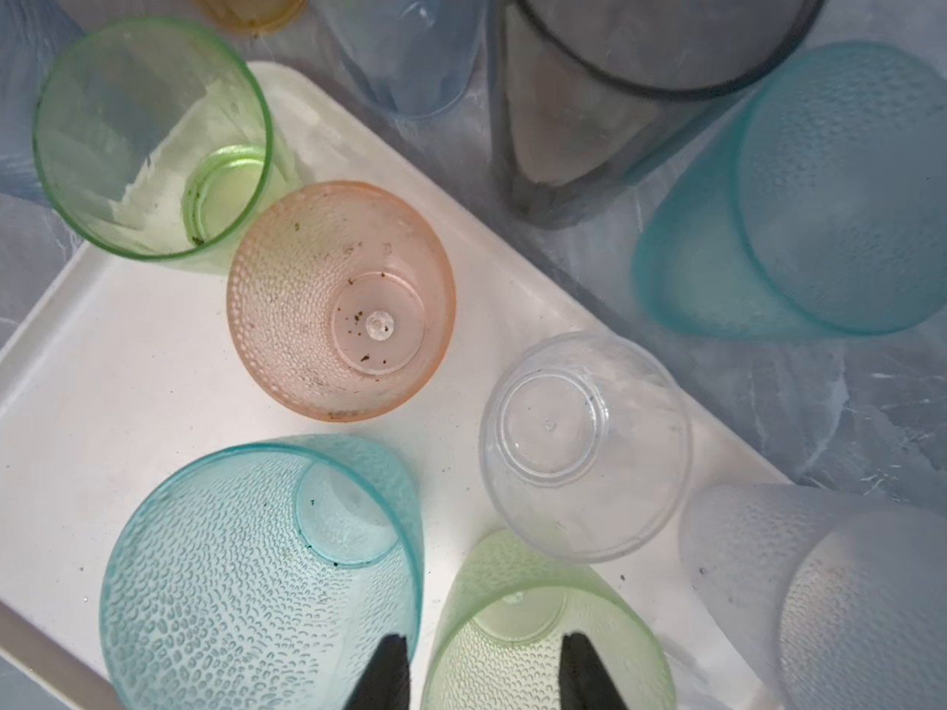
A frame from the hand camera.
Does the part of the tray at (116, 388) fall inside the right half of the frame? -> no
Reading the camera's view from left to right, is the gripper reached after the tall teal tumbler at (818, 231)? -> no
